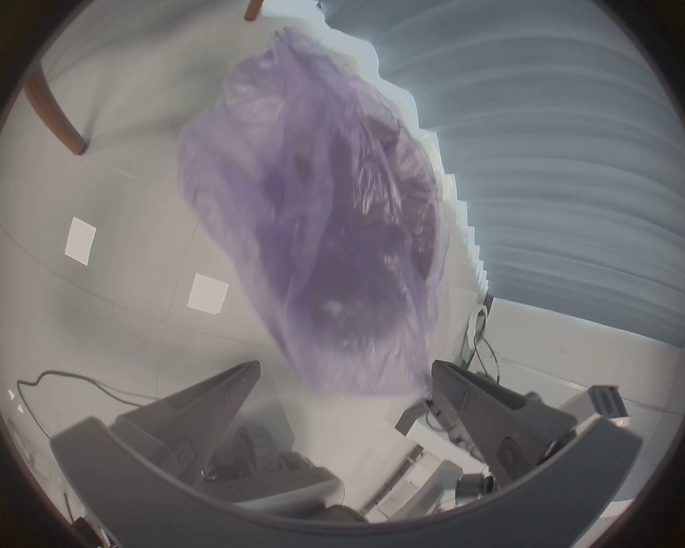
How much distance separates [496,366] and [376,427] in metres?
1.39

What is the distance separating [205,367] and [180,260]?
210mm

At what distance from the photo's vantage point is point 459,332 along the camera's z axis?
118.1 centimetres

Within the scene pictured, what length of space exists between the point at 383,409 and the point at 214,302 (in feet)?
2.69

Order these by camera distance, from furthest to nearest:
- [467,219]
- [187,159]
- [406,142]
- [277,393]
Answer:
[467,219] → [277,393] → [187,159] → [406,142]

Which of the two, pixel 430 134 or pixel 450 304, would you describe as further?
pixel 450 304

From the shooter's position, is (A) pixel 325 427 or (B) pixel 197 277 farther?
(A) pixel 325 427

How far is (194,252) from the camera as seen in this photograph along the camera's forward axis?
0.25 meters

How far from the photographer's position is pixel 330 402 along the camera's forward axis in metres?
0.52

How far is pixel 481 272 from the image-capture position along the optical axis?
1234 millimetres

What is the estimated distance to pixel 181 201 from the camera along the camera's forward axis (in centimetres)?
22.3

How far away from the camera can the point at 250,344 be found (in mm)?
340

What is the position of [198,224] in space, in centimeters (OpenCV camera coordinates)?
(-23.3, -8.1, 24.7)

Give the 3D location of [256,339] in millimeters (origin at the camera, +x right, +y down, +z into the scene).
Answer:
(-175, 132, 347)

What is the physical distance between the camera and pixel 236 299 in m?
0.31

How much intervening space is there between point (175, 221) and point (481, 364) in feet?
7.14

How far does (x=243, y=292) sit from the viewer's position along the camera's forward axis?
12.54 inches

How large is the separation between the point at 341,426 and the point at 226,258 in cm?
68.1

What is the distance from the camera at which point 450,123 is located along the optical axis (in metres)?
0.43

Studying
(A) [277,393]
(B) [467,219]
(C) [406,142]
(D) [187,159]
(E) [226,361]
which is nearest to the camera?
(C) [406,142]

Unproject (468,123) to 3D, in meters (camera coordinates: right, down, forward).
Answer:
(0.402, -0.481, 0.408)

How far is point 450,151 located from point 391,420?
1.26 meters

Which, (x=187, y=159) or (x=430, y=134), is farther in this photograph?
(x=430, y=134)
